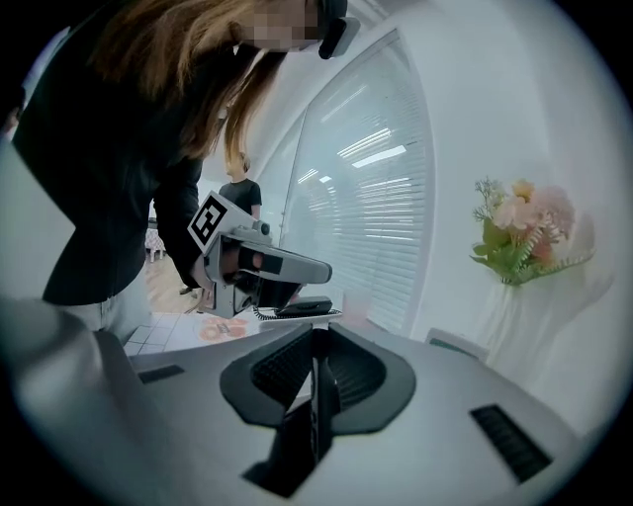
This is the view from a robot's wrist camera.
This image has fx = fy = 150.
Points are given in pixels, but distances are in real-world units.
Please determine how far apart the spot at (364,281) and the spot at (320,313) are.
approximately 7.5 inches
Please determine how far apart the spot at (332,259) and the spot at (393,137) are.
approximately 21.6 inches
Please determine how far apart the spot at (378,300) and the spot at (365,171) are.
approximately 19.4 inches
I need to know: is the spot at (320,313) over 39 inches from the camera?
no
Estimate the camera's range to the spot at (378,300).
approximately 17.7 inches
